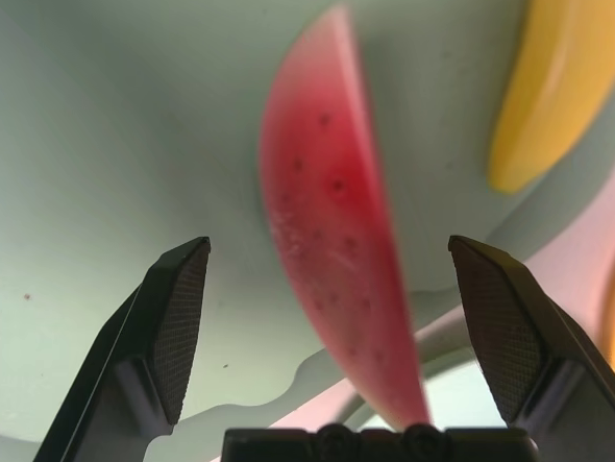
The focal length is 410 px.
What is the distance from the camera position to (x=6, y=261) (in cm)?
14.4

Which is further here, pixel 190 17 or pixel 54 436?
pixel 190 17

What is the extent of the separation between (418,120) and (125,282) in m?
0.13

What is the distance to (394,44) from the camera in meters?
0.15

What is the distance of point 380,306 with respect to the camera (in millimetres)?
122

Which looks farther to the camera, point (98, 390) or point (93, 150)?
point (93, 150)

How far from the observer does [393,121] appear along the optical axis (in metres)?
0.16

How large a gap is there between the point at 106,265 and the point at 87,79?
0.218 ft

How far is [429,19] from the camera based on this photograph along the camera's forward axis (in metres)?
0.15

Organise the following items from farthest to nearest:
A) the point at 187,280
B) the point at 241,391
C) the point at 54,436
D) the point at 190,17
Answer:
the point at 241,391, the point at 190,17, the point at 187,280, the point at 54,436

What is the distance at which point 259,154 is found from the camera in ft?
0.50

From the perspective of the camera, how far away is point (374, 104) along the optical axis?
158mm

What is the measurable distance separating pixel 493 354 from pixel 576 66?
115 millimetres

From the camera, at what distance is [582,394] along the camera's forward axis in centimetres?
7.3

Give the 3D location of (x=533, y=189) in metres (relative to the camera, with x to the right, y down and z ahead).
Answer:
(0.102, -0.019, 0.187)

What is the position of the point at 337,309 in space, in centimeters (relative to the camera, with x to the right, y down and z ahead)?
(0.9, 2.4, 12.9)

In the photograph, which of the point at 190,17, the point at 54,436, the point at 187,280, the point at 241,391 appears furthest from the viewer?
the point at 241,391

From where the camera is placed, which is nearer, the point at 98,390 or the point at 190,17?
the point at 98,390

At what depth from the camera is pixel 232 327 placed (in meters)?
0.17

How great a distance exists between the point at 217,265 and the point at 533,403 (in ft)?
0.39

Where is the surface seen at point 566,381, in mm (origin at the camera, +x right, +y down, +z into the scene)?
(47, 27, 76)

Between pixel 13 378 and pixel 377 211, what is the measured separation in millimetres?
156
